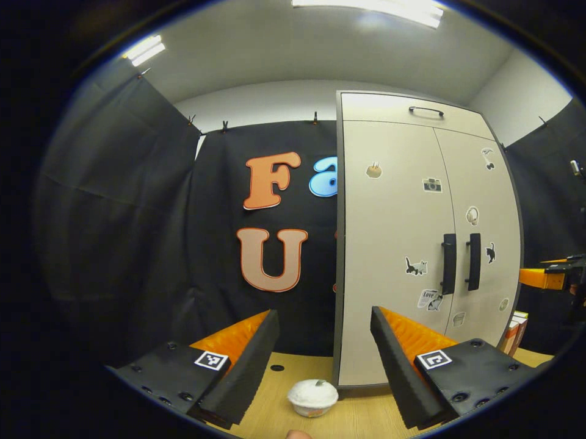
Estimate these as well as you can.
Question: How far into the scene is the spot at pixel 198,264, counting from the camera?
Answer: 33.5in

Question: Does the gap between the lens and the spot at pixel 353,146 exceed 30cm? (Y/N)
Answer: Y

